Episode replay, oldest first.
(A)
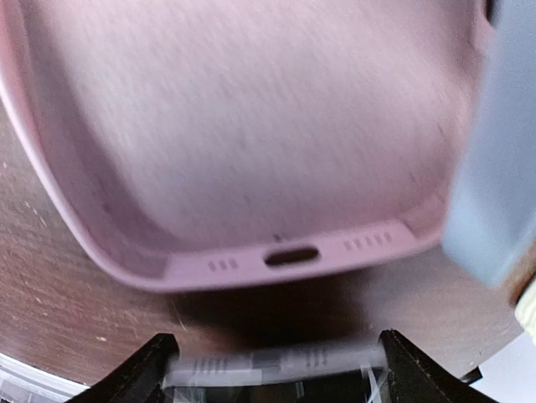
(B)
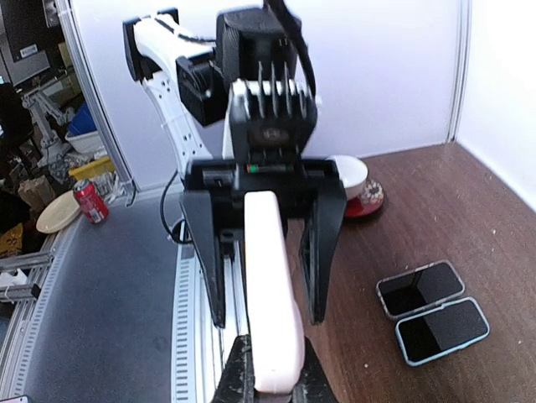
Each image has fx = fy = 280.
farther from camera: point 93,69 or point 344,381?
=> Point 93,69.
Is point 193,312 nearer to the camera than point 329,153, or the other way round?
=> Point 193,312.
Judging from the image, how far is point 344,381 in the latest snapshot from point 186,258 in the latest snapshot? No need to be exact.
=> Approximately 370 millimeters.
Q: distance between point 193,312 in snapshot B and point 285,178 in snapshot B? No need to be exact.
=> Approximately 367 millimeters.
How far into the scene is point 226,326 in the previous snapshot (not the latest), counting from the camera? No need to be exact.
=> Approximately 102 millimeters.
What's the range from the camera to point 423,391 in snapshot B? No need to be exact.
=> Approximately 289 millimeters.
